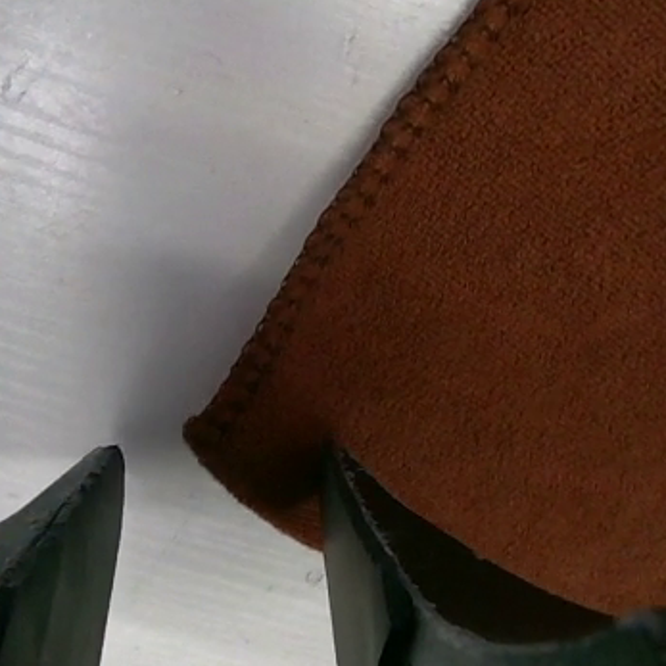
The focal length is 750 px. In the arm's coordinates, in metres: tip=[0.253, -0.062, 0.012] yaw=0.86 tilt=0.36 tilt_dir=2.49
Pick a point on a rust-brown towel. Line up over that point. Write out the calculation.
Rust-brown towel: at (572, 309)
Going straight down, the gripper lands at: (223, 451)
Offset right in the image ≈ 0.065 m
Offset up in the image ≈ 0.032 m
Image right, in the arm's axes = (cos(yaw), sin(yaw)) = (cos(0.86), sin(0.86)) = (0.652, 0.758)
Image up, in the arm's axes = (-sin(yaw), cos(yaw)) = (-0.758, 0.652)
Move = offset right × image right + offset up × image up = 0.065 × (0.652, 0.758) + 0.032 × (-0.758, 0.652) = (0.018, 0.070) m
Goal = tip + move = (0.253, -0.062) + (0.018, 0.070) = (0.271, 0.008) m
Distance to move = √(0.018² + 0.070²) = 0.072 m
Lined up before moving (within 0.02 m)? 0.072 ≥ 0.02, so no
